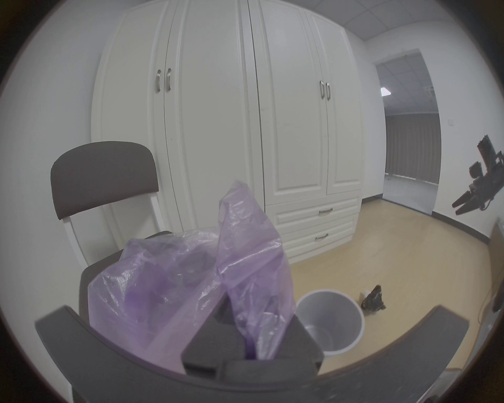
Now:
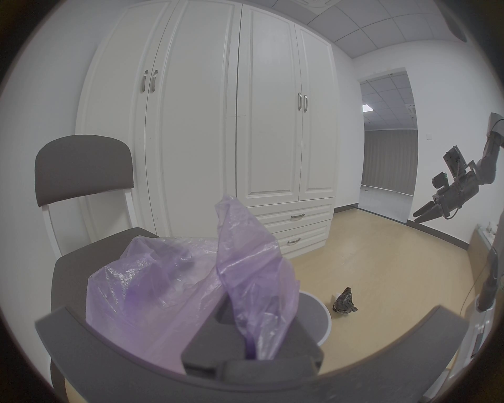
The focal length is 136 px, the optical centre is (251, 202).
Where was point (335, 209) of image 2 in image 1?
[362, 202]
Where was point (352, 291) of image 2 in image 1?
[382, 288]
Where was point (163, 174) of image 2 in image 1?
[188, 175]
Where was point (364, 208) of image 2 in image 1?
[388, 199]
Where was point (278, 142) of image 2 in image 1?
[304, 134]
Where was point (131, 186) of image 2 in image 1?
[156, 189]
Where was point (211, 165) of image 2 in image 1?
[237, 163]
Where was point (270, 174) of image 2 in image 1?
[297, 168]
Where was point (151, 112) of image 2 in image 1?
[170, 112]
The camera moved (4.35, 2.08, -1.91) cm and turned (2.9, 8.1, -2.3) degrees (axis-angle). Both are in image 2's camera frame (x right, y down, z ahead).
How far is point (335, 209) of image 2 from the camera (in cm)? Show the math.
Match in image 1: (362, 202)
Lens distortion: too large to triangulate
Estimated depth ≈ 190.2 cm
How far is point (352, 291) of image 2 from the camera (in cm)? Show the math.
Match in image 1: (382, 288)
Lens distortion: too large to triangulate
Estimated depth ≈ 58.7 cm
